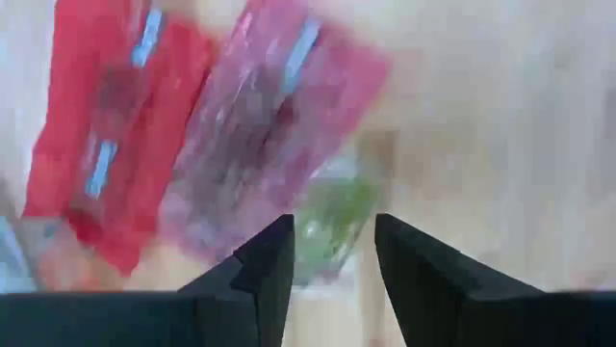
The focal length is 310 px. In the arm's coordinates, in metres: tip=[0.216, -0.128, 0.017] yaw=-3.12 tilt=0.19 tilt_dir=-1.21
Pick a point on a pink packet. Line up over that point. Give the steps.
Pink packet: pixel (270, 126)
Going straight down, the gripper lands at: (338, 213)
Error right in the picture ≈ -0.026 m
Error up in the picture ≈ 0.037 m
Picture right, in the arm's axes = (cos(yaw), sin(yaw)) = (cos(-3.12), sin(-3.12)) = (-1.000, -0.022)
Picture up, in the arm's axes = (-sin(yaw), cos(yaw)) = (0.022, -1.000)
Move = error right × picture right + error up × picture up = -0.026 × (-1.000, -0.022) + 0.037 × (0.022, -1.000) = (0.027, -0.036) m
Target = tip + move = (0.216, -0.128) + (0.027, -0.036) = (0.243, -0.164) m
Distance to move = √(0.027² + (-0.036)²) = 0.045 m
Lined up already (within 0.02 m)? 0.045 ≥ 0.02, so no
